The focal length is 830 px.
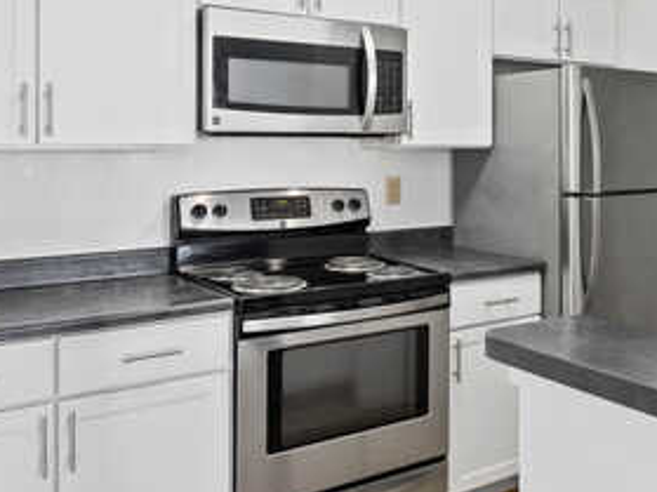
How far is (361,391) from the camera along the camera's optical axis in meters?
2.74

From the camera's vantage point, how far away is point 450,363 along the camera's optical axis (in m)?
2.94

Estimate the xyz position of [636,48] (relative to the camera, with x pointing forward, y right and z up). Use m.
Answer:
(3.59, 1.39, 0.90)

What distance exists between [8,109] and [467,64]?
63.8 inches

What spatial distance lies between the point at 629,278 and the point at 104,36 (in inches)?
80.6

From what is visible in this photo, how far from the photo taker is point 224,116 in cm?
279

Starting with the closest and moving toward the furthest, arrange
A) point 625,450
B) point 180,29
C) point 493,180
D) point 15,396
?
point 625,450 < point 15,396 < point 180,29 < point 493,180

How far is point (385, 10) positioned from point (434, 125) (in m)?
0.46

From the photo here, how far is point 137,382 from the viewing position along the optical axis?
2418mm

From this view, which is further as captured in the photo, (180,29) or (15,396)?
(180,29)

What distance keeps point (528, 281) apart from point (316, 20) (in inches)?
47.9

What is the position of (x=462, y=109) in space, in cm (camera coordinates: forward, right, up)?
(324, 53, 54)

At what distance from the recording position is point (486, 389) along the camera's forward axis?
3032mm

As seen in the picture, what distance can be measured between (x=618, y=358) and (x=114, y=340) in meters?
1.70

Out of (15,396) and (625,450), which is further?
(15,396)

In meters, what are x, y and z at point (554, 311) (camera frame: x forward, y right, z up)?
(3.07, 0.86, -0.25)

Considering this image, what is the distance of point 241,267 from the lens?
3.08m

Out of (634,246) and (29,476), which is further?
(634,246)

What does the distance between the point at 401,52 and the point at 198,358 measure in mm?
1342

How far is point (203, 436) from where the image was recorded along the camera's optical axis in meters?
2.51

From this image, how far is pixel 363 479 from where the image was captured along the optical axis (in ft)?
9.04

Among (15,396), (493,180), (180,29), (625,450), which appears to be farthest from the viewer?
(493,180)

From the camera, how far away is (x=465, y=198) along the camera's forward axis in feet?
11.6
